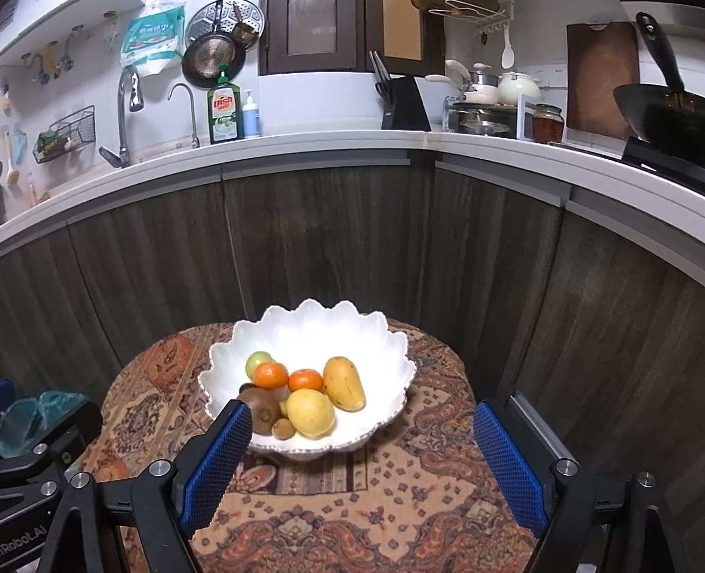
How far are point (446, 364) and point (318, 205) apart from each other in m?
0.41

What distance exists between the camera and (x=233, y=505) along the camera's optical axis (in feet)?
0.88

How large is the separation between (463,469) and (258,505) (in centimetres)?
23.7

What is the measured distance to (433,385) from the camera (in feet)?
1.42

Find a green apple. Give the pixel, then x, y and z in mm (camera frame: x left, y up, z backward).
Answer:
[256, 361], at (135, -102, -418)

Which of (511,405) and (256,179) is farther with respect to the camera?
(256,179)

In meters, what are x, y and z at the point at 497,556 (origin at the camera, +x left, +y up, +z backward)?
(-0.143, -0.263, -0.199)

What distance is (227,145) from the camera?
52.3 cm

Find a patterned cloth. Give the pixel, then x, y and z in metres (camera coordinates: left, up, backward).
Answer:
[358,515], at (-0.004, -0.236, -0.264)

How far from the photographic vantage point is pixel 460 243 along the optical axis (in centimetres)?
58.8

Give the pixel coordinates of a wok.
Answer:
[685,131]

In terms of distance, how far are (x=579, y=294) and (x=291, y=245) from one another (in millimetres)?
551

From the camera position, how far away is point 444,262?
66.1cm

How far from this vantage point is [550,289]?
0.38 metres

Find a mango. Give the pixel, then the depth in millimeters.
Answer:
(345, 383), 388 millimeters

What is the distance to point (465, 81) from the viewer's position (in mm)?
956

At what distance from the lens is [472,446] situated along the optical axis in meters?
0.33

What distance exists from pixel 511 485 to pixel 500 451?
0.01m

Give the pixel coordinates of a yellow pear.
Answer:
(310, 411)

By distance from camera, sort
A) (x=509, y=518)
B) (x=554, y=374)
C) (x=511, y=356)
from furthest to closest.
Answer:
(x=511, y=356) > (x=554, y=374) > (x=509, y=518)

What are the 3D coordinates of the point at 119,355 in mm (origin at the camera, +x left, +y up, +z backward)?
(624, -165, -658)

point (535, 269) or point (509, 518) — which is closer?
point (509, 518)

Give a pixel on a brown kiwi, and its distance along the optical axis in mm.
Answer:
[261,410], 337 mm
